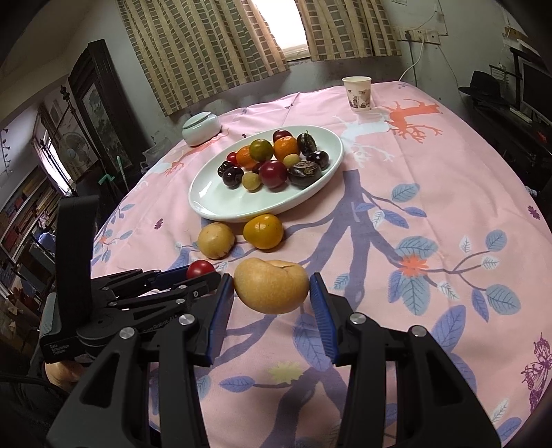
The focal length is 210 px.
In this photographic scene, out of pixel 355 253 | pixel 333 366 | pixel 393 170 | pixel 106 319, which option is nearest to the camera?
pixel 106 319

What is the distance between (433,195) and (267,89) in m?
1.211

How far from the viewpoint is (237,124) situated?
638 mm

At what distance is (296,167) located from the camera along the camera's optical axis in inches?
10.78

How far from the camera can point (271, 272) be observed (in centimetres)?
11.0

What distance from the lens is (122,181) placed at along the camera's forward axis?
1531 mm

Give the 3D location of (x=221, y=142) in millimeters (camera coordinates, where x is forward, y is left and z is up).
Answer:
(562, 149, 238)

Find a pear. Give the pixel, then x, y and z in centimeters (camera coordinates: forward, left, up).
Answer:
(272,284), at (10.6, 0.1, -3.0)

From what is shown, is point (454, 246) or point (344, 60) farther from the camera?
point (344, 60)

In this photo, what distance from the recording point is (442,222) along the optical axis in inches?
6.74

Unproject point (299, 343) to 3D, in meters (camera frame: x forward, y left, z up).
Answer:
(0.152, -0.021, -0.095)

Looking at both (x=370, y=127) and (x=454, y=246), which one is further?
(x=370, y=127)

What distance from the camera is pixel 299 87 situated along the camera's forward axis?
3.401 feet

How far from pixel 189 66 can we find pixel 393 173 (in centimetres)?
141.1

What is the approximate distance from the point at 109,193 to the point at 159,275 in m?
2.046

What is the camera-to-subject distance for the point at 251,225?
0.223 metres

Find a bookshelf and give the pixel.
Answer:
(24, 210)

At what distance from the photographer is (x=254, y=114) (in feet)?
2.096

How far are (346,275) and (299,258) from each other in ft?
0.171
